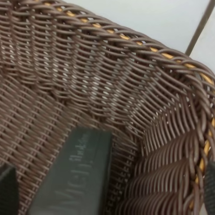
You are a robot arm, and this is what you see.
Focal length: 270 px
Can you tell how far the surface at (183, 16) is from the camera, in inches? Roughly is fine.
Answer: Looks like 11in.
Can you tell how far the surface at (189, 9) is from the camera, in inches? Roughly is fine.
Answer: Looks like 11in.
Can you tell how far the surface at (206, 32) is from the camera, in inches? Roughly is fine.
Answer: Looks like 11in.
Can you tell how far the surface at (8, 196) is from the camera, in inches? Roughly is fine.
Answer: Looks like 4in.
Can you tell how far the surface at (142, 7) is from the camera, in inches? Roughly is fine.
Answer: Looks like 12in.
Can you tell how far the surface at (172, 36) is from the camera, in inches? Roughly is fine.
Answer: Looks like 12in.
